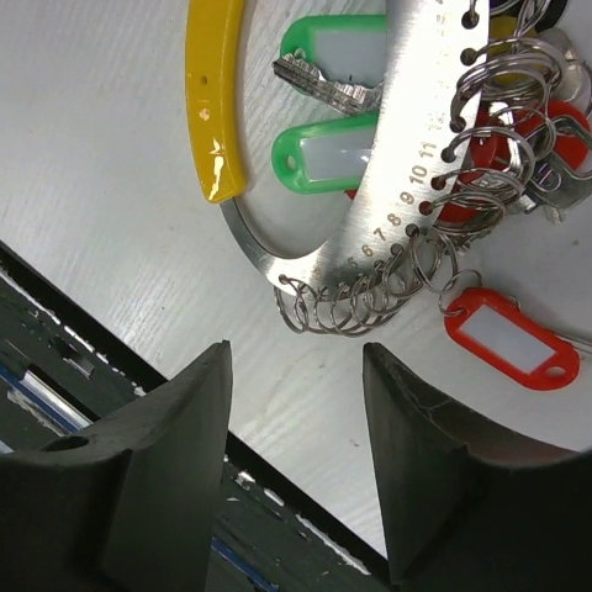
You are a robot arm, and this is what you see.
Input: Estimate the position of the yellow segment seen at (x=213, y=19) with respect to the gripper's fingertips: three numbers x, y, z in centimetres, camera axes x right, y down, z forward.
Output: (-2.5, -10.1, -0.5)
